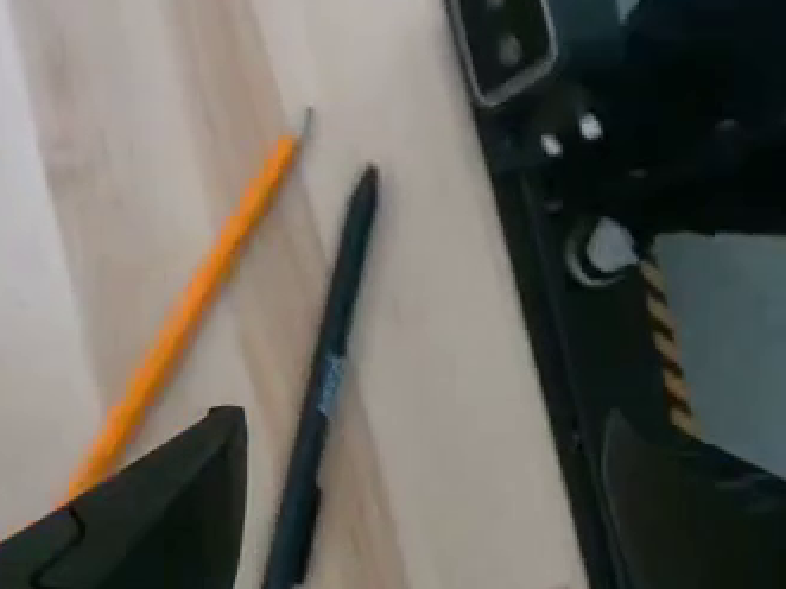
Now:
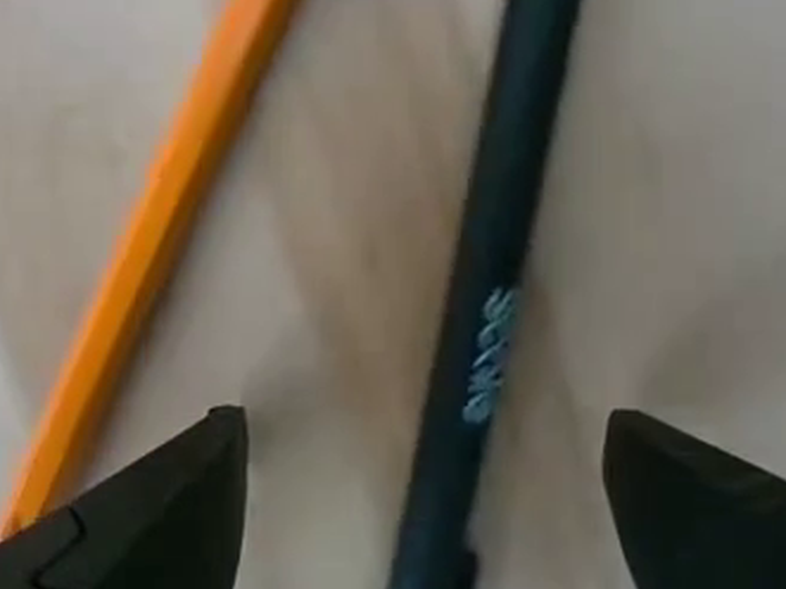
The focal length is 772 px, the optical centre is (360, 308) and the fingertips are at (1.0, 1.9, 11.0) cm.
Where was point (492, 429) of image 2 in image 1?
[330, 424]
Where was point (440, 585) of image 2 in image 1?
[304, 505]
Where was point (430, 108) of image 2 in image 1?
[306, 281]
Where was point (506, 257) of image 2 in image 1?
[340, 337]
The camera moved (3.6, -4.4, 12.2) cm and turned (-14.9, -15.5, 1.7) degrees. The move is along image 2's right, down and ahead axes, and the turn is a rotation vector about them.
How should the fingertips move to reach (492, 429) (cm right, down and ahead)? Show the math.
In image 1: (330, 424)
Lens distortion: small
Without the rotation = (330, 424) rotated by (14.9, 15.5, -1.7) degrees = (543, 219)
Disparity in y = 219 - 429 = -210 px
Pixels from centre = 219 - 308 = -89 px
Depth = (focal length × move down - pixels from centre × move ahead) / disparity = (772 × (-4.4) - (-89) × 12.2) / (-210) = (-3396.8 - (-1085.8)) / (-210) = -2311 / (-210) = 11.0 cm
Right of the camera = (x - centre x) × depth / focal length = (492 - 360) × 11.0 / 772 = 1.9 cm
Down from the camera = (y - centre y) × depth / focal length = (429 - 308) × 11.0 / 772 = 1.7 cm
From the fingertips = (right, down, depth) - fingertips = (1.9, 1.7, 11.0) - (1.0, 1.9, 11.0) = (0.9, -0.2, 0.0) cm
Would closing now pinch that exact spot? yes
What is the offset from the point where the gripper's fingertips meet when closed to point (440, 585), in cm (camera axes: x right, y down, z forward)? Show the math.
In image 1: (304, 505)
Lens distortion: small
Without the rotation = (304, 505) rotated by (14.9, 15.5, -1.7) degrees = (517, 299)
Disparity in y = 299 - 585 = -286 px
Pixels from centre = 299 - 308 = -9 px
Depth = (focal length × move down - pixels from centre × move ahead) / disparity = (772 × (-4.4) - (-9) × 12.2) / (-286) = (-3396.8 - (-109.8)) / (-286) = -3287 / (-286) = 11.5 cm
Right of the camera = (x - centre x) × depth / focal length = (440 - 360) × 11.5 / 772 = 1.2 cm
Down from the camera = (y - centre y) × depth / focal length = (585 - 308) × 11.5 / 772 = 4.1 cm
From the fingertips = (right, down, depth) - fingertips = (1.2, 4.1, 11.5) - (1.0, 1.9, 11.0) = (0.2, 2.2, 0.5) cm
Would closing now pinch that exact spot? no
